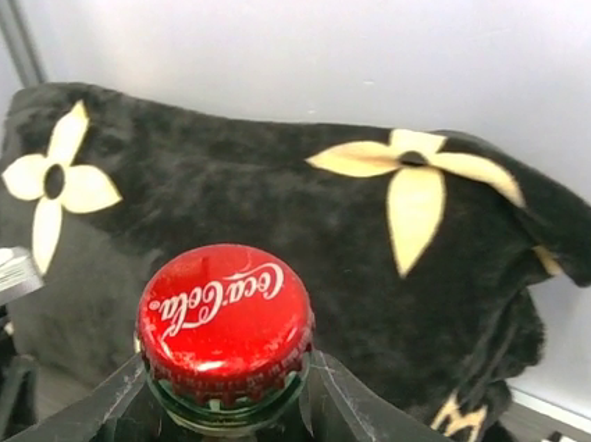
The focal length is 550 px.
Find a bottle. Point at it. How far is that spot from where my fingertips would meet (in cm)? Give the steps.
Where the fingertips would meet: pixel (234, 363), depth: about 14.9 cm
Bottle: pixel (223, 317), depth: about 10.2 cm
Forward = object depth - fingertip depth = 10.2 - 14.9 = -4.7 cm
Right of the fingertips: about -0.1 cm
Down from the fingertips: about -1.4 cm
Total distance = sqrt(forward^2 + right^2 + down^2) = sqrt((-4.7)^2 + (-0.1)^2 + (-1.4)^2) = 4.9 cm
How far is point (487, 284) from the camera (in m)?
0.427
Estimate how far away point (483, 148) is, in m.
0.394
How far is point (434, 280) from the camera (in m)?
0.412
